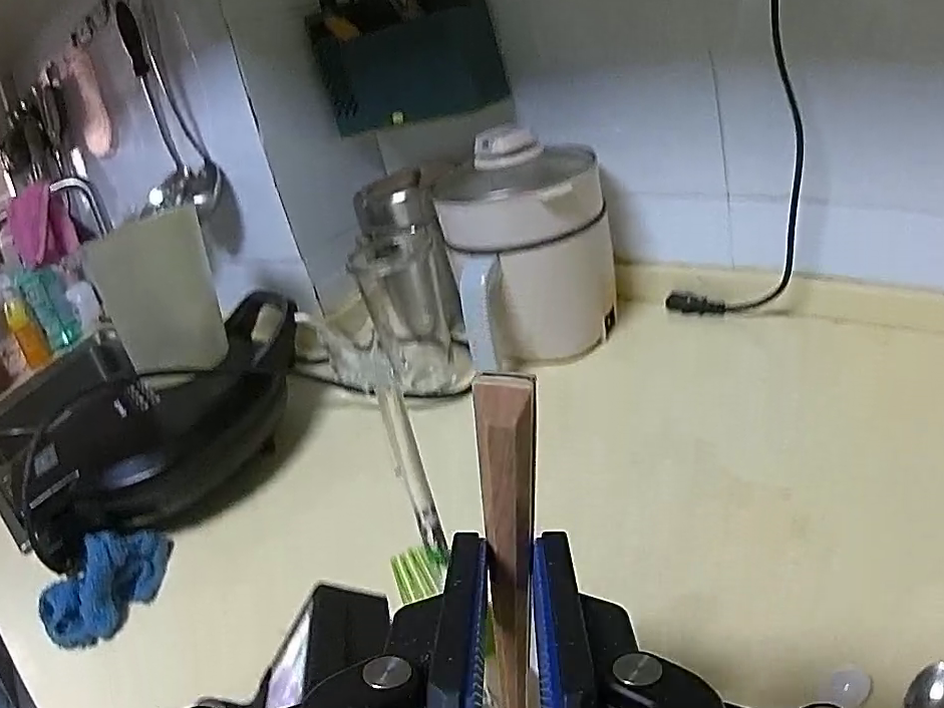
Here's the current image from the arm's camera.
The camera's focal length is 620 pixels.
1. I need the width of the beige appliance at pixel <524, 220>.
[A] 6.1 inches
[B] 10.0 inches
[A] 6.1 inches
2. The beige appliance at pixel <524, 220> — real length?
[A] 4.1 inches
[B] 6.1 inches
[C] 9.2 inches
[C] 9.2 inches
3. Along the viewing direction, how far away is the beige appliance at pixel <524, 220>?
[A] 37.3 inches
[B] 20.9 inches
[B] 20.9 inches
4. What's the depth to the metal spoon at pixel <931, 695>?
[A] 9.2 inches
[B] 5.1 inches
[A] 9.2 inches
